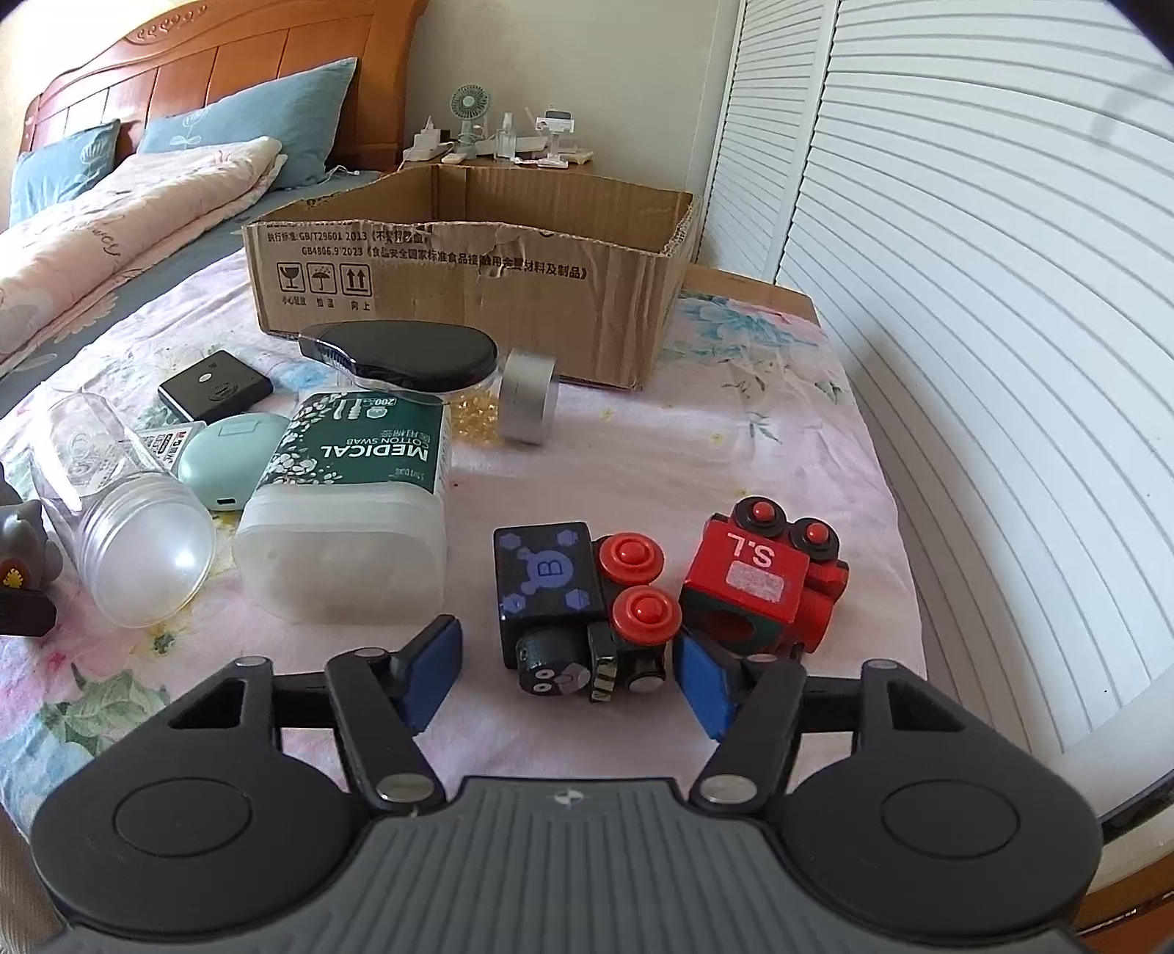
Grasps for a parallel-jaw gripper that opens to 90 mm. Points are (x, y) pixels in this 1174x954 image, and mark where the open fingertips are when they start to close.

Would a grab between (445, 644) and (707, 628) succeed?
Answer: No

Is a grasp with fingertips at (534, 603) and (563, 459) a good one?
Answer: No

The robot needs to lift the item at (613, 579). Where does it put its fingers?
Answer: [[461, 662], [703, 662]]

